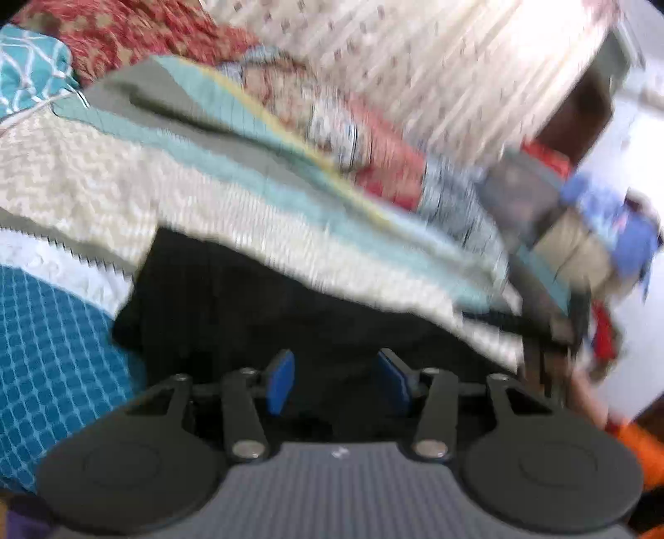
Checking: how far is the spot at [520, 200] from the spot at [391, 194], in mm? Leave out the unit.
868
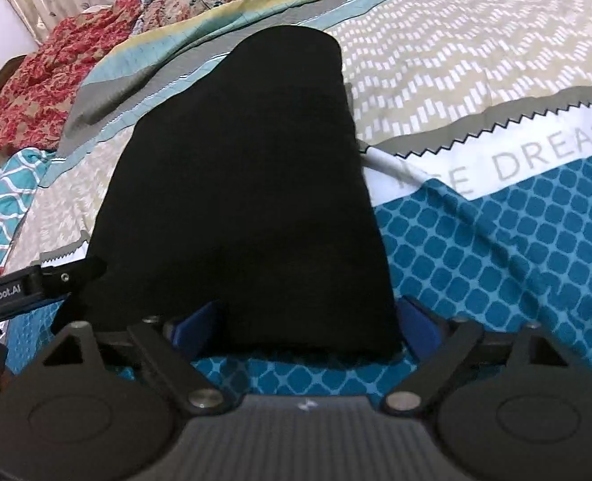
Checking: how far is the spot at [200, 454] from the spot at [360, 241], in mm? Leave out the unit.
120
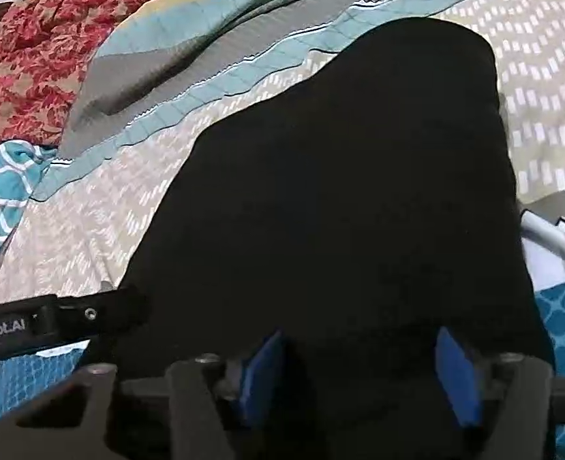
Checking: how far is the spot at [200, 387] from the spot at [564, 155], in mm? Leave out the unit.
208
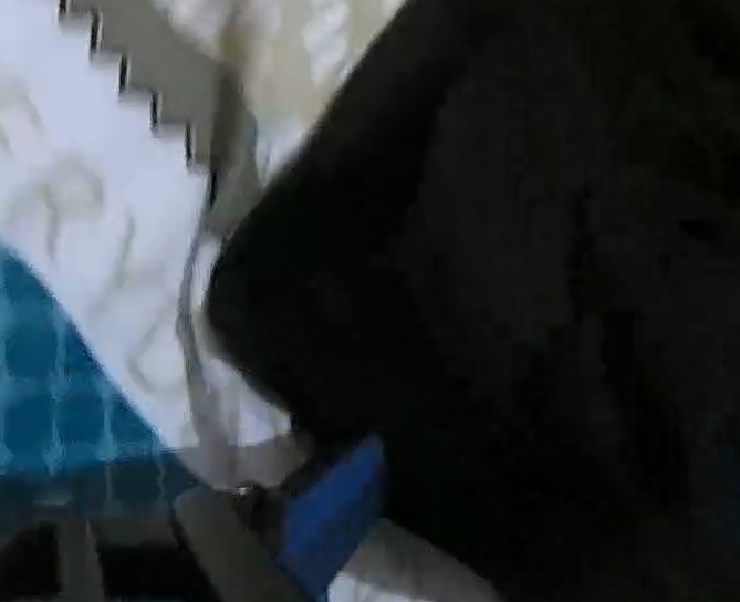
Checking: how far is the spot at [415, 354] from the spot at [110, 125], in mm? Leave out the unit.
68
